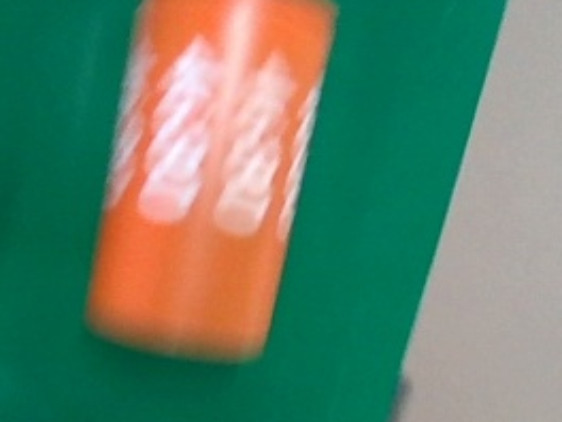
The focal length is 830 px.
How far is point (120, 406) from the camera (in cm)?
22.6
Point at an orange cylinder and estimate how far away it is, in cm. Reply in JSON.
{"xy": [228, 43], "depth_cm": 19.5}
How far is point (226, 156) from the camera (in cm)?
19.8
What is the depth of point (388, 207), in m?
0.234
